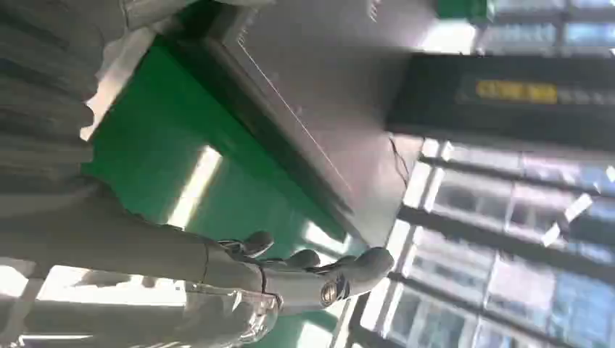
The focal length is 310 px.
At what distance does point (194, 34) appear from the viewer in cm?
24.2

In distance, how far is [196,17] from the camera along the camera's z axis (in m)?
0.247

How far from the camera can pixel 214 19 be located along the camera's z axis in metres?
0.238

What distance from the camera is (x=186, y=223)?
1.145 ft
